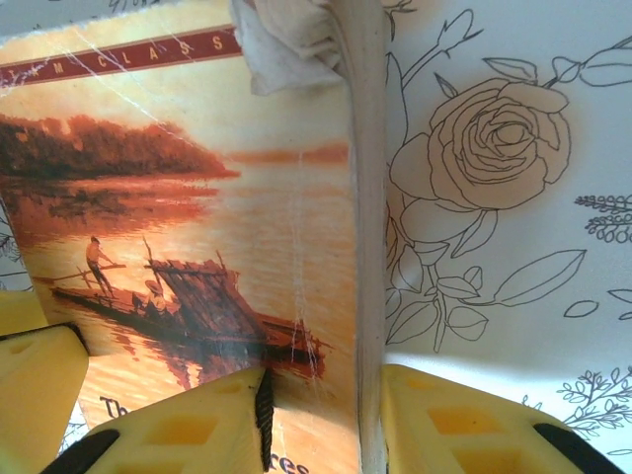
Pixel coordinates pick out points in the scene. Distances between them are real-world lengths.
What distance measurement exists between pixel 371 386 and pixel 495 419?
2.9 centimetres

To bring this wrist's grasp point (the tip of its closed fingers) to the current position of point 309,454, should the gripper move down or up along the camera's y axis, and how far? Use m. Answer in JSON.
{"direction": "down", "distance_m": 0.020}

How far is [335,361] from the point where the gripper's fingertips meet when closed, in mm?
16

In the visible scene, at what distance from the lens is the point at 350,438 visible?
0.088m

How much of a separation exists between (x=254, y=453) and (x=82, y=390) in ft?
0.289

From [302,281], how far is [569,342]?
6.2cm

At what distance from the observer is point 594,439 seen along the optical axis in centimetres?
9.2

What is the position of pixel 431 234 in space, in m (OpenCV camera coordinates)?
(0.025, 0.000, 0.087)

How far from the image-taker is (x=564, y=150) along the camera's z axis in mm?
72

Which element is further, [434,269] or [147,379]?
[147,379]

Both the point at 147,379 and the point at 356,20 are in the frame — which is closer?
the point at 356,20

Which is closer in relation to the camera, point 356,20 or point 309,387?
point 356,20

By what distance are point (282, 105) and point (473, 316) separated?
6.5 centimetres

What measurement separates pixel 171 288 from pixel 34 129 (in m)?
0.048

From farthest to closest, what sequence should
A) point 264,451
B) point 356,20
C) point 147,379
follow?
point 147,379 > point 264,451 > point 356,20

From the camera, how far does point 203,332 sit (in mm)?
94

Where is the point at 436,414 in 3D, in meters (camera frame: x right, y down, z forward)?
(0.022, 0.033, 0.071)

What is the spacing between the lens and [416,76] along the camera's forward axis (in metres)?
0.076

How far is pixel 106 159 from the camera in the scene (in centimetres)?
8.3

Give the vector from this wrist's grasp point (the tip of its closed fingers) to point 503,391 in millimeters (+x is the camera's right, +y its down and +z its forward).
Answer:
(45, 3, 2)

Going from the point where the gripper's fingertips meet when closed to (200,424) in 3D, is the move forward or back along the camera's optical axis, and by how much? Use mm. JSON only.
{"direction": "back", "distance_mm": 23}

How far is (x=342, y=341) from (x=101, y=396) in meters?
0.094

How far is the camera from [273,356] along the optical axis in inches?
3.45

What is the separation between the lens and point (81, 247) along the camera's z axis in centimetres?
9.9

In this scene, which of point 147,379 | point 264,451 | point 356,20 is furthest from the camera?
point 147,379

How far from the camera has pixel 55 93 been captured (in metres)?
0.081

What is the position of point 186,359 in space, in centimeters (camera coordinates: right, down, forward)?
(-3.5, 3.2, 10.1)
